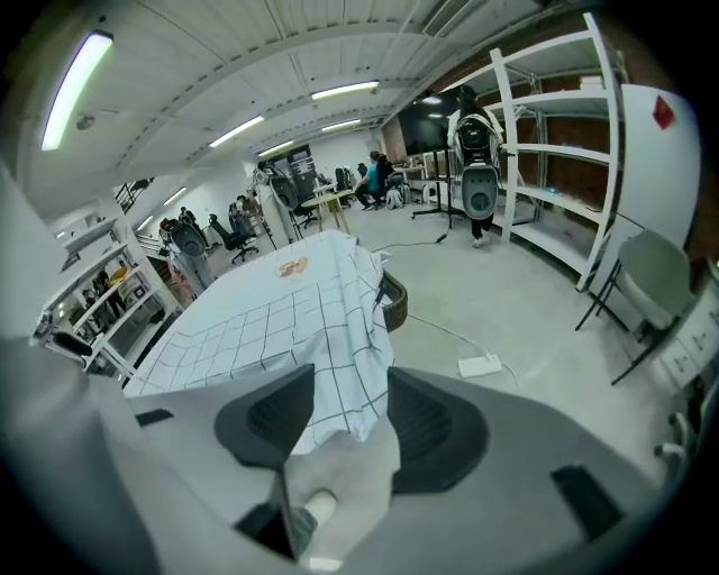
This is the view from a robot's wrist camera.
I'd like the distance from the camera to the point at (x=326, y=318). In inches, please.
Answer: Roughly 12.6 inches from the viewpoint.
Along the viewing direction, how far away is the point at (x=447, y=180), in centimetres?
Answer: It's about 185.7 centimetres away.
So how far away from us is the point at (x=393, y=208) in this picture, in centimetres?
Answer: Estimated at 341.0 centimetres.
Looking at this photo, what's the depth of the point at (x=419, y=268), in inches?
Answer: Around 57.7 inches.
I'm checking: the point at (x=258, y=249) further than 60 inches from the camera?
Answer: Yes
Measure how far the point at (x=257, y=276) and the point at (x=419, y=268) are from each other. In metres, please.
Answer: Best guess: 1.319 metres.
